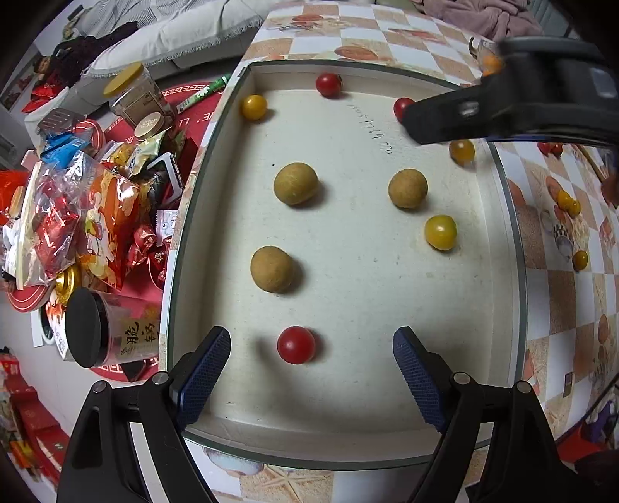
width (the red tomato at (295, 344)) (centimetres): 2.1
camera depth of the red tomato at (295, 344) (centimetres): 11.6
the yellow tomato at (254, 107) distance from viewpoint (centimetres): 15.9
